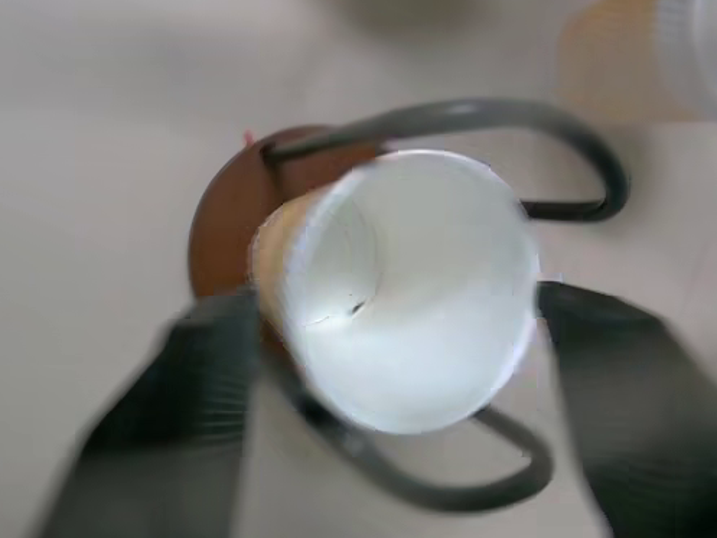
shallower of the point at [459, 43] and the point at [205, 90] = the point at [205, 90]
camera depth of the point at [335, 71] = 24 centimeters
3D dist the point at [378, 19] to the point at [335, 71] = 3 centimeters
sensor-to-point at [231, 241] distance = 22 centimeters
